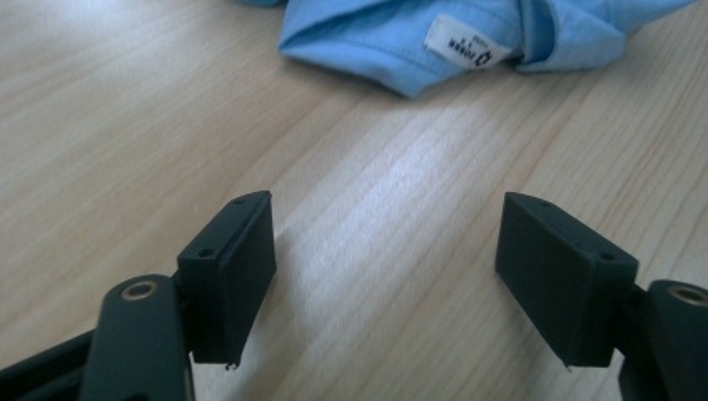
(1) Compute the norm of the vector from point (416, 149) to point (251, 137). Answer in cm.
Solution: 5.9 centimeters
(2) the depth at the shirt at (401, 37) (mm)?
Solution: 125 millimeters
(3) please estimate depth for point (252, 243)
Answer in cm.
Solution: 7.9 centimeters
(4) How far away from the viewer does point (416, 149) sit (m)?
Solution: 0.126 meters
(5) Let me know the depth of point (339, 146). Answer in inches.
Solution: 5.0 inches
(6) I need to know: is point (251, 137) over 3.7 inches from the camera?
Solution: yes
